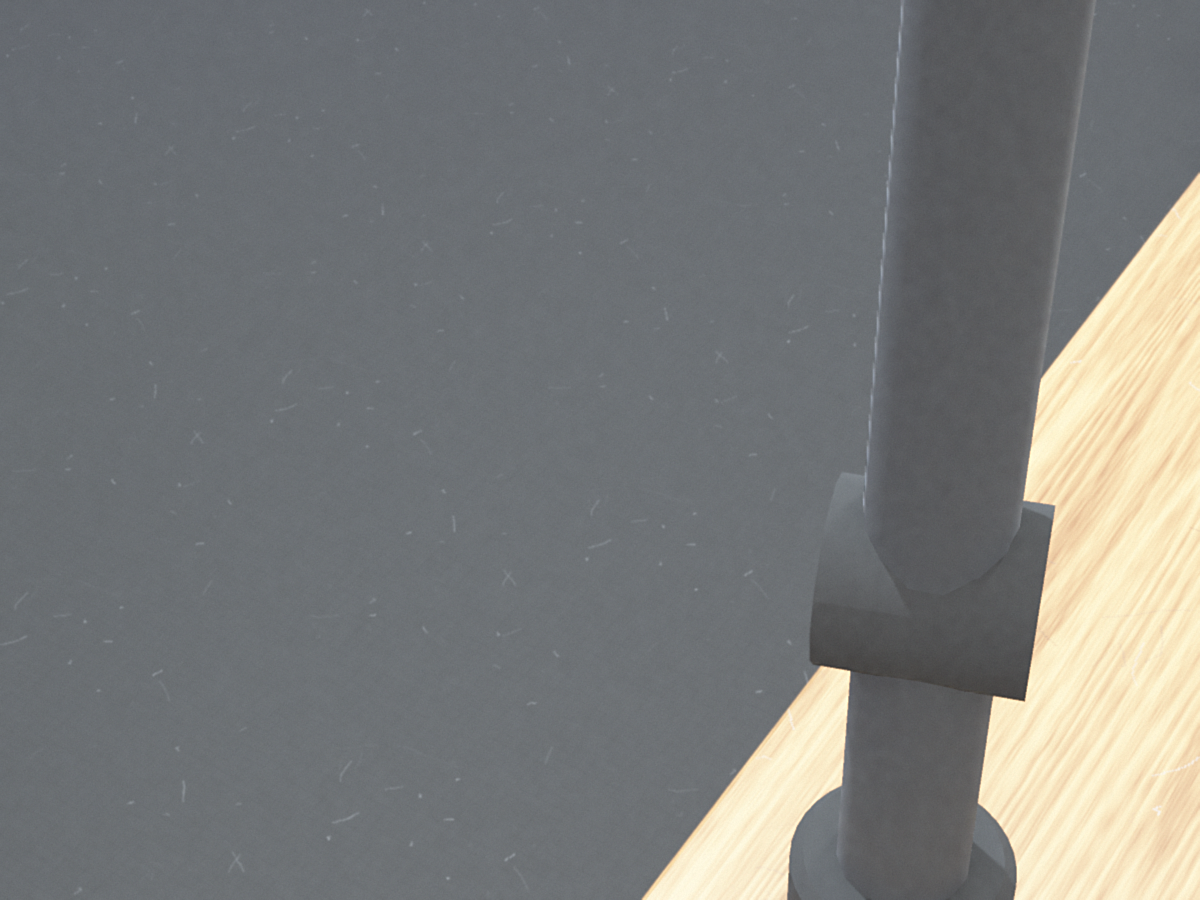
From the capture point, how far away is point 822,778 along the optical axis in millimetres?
686

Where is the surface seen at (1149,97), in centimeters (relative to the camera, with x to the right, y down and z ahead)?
(68.5, -43.9, 256.9)

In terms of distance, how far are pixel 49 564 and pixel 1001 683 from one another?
1601 millimetres

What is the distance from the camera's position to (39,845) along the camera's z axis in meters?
1.737

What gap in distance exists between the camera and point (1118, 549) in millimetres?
764

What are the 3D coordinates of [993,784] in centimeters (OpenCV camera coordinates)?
(13.0, 11.1, 68.2)

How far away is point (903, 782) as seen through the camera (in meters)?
0.568

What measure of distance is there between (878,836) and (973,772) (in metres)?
0.035

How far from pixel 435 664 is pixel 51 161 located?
1.001 metres

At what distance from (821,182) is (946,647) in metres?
1.970

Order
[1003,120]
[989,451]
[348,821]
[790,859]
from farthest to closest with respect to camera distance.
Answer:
[348,821] > [790,859] > [989,451] > [1003,120]

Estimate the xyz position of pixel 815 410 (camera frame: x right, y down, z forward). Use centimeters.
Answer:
(22.3, -4.1, 213.4)

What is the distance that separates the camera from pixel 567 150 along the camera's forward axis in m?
2.517

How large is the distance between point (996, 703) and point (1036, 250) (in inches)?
11.36

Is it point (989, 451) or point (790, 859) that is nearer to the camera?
point (989, 451)

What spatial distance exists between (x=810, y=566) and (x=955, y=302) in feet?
4.962

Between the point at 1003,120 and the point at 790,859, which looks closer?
the point at 1003,120

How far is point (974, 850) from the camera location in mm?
619

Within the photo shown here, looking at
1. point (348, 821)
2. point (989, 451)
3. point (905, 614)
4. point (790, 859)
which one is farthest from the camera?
point (348, 821)

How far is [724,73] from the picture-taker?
2.641m

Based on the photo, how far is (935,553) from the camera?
0.510 metres

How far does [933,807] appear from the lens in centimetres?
57.4
